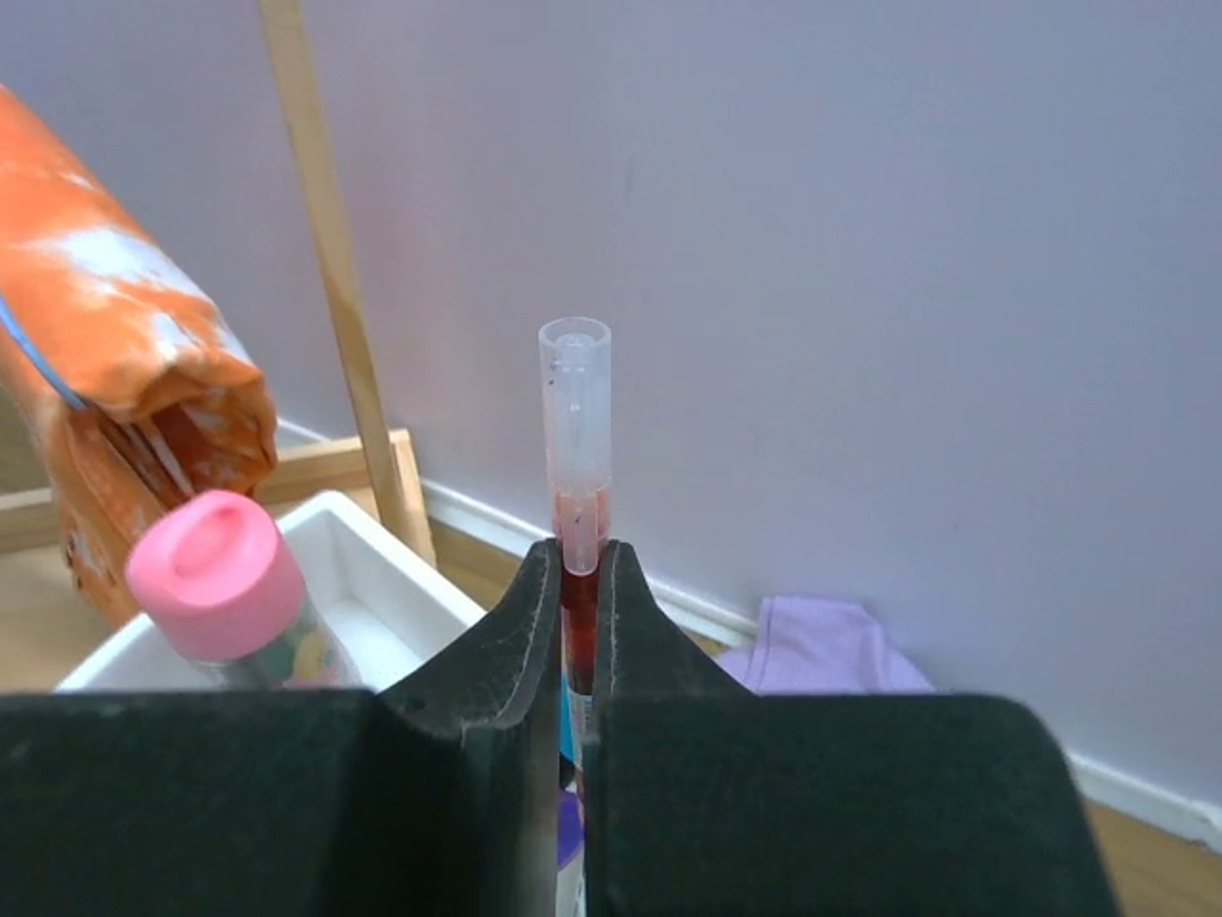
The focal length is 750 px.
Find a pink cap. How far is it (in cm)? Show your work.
Position in the image: (214, 574)
Edges: (169, 514), (268, 641)
Apparent size = sqrt((268 - 169)^2 + (641 - 514)^2) = 161 px
Actual size ≈ 4.7 cm
Depth = focal length * actual size / apparent size = 750 * 4.7 / 161 = 21.9 cm
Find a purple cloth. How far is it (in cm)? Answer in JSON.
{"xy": [816, 644], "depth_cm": 54.4}
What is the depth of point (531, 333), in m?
0.53
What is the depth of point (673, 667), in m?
0.09
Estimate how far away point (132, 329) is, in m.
0.27
